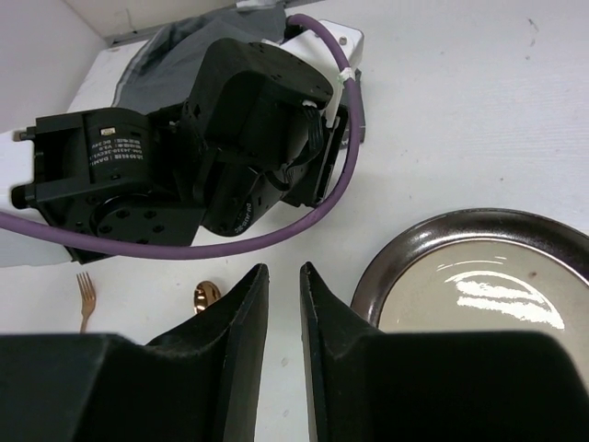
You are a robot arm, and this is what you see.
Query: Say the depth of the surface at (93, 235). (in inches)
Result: 7.3 inches
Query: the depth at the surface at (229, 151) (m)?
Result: 0.198 meters
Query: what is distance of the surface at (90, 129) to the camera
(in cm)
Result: 20.0 centimeters
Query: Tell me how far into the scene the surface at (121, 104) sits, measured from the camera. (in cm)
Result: 63.7 centimeters
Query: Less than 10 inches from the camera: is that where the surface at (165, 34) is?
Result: No
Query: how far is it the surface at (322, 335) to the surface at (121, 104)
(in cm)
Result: 68.5 centimeters
